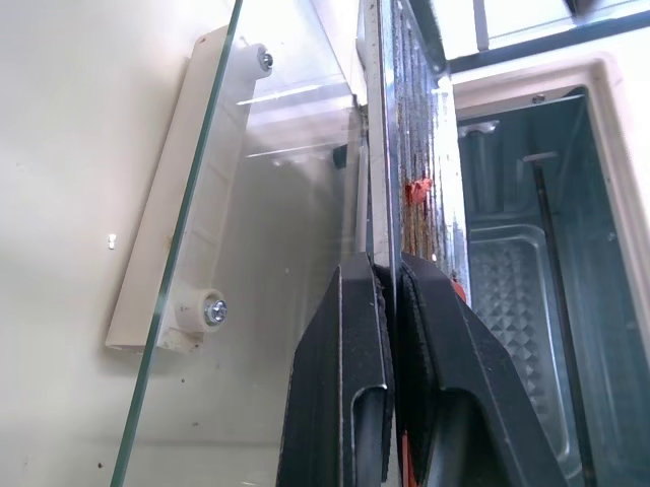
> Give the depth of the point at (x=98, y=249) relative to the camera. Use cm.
Roughly 14.0 cm from the viewpoint.
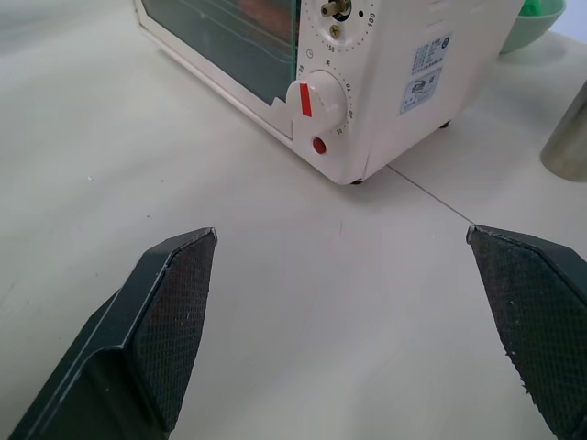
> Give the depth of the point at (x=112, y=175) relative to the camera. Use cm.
Roughly 30.4 cm from the viewpoint.
